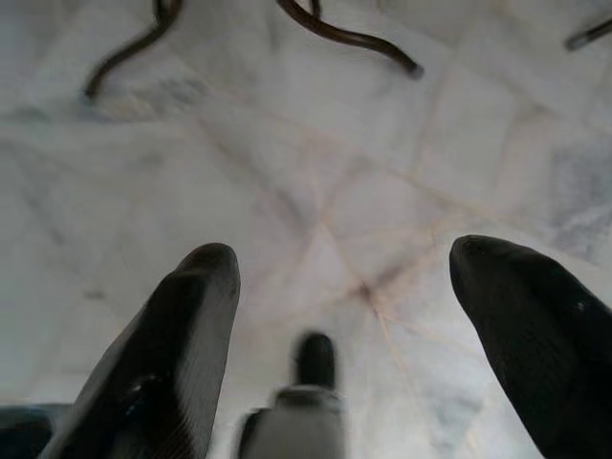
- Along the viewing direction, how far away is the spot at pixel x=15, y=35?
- 85.1cm
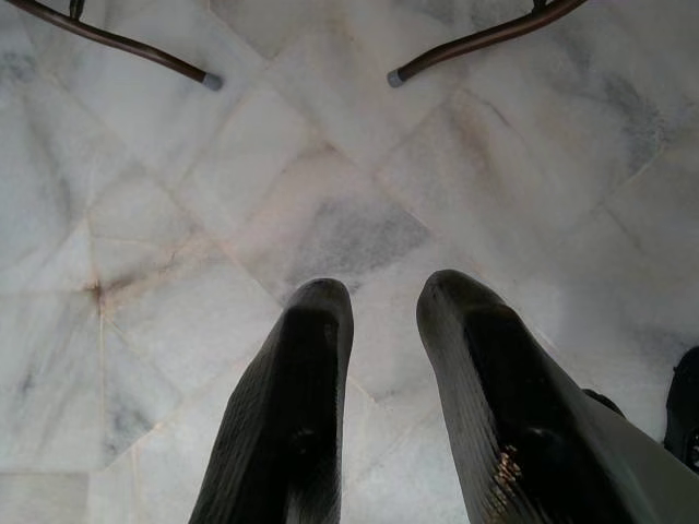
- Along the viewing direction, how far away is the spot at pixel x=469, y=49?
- 61.9cm
